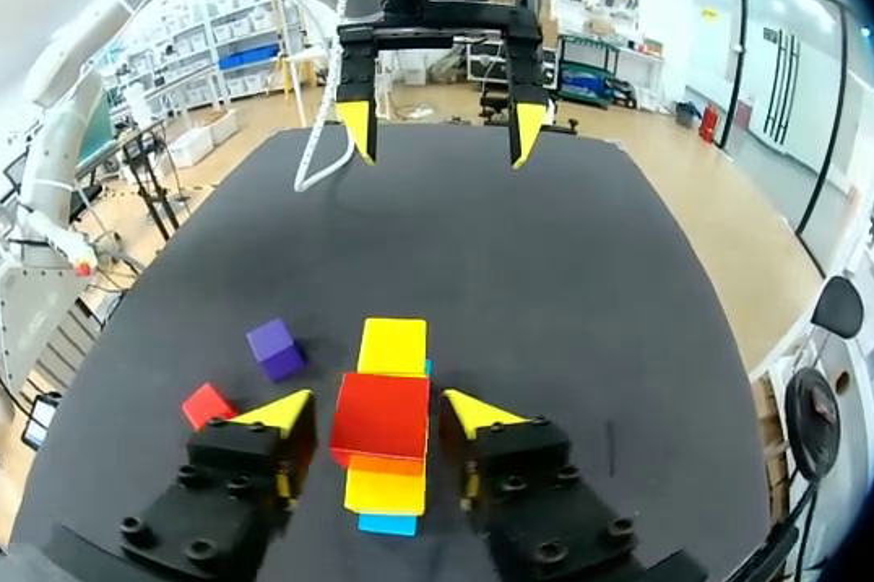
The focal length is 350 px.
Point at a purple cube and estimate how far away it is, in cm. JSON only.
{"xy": [273, 347], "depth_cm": 23.2}
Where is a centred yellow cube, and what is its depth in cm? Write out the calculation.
Position in the image: (392, 348)
Opposite edges: (361, 347), (426, 347)
Apparent span = 426 - 361 = 65 px
Actual span ≈ 3.0 cm
Depth = focal length · actual span / apparent span = 350 · 3.0 / 65 = 16.2 cm
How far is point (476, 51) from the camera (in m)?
2.823
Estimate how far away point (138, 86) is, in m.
0.926
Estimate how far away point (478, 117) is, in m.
2.537
